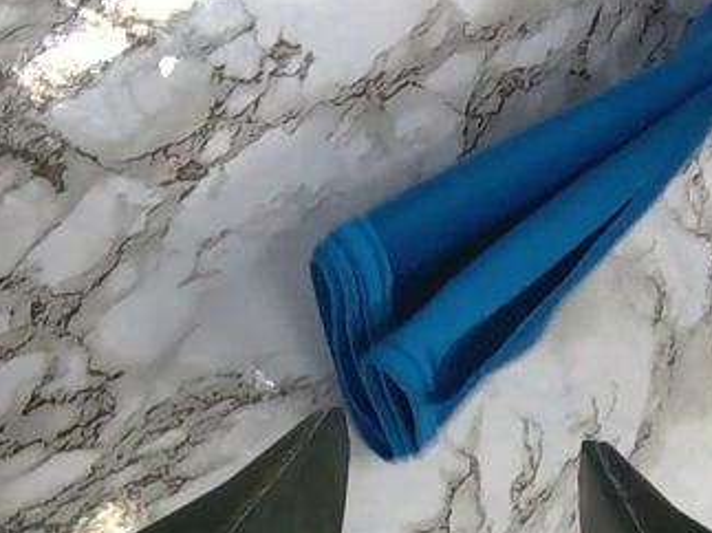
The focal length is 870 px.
<question>Could you estimate how far the spot at column 292, row 179 is from the camera? Answer in a sentence.</question>
<answer>It's 9.6 in away.</answer>
<question>Between the spot at column 184, row 349 and the spot at column 567, row 373, what's closest to the camera? Answer in a sentence.</question>
<answer>The spot at column 184, row 349 is nearer the lens.</answer>
<question>Tell me the distance from the viewpoint to the spot at column 331, row 91. Answer in a sentence.</question>
<answer>The spot at column 331, row 91 sits about 9.9 in away.</answer>
<question>For this image, is the camera closer to the spot at column 300, row 311 or not, when compared with the spot at column 666, row 210?</question>
<answer>yes</answer>
<question>distance camera the spot at column 549, row 201
Tell me briefly.</question>
<answer>Maybe 9.2 in.</answer>
<question>Give me the direct distance from the spot at column 567, row 373 to the spot at column 292, row 179. Tell me briefly.</question>
<answer>approx 4.7 in</answer>
<question>How far is it from the spot at column 666, row 210 over to the spot at column 549, row 201? Tell me briefly.</question>
<answer>~4.1 in</answer>
